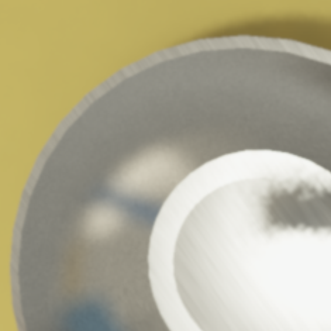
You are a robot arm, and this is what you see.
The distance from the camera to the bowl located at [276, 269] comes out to 23.4 centimeters.
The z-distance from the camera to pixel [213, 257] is 24.1 centimeters.
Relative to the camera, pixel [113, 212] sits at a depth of 24.1 centimeters.
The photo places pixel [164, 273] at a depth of 24.7 centimeters.
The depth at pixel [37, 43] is 26.0 centimeters.
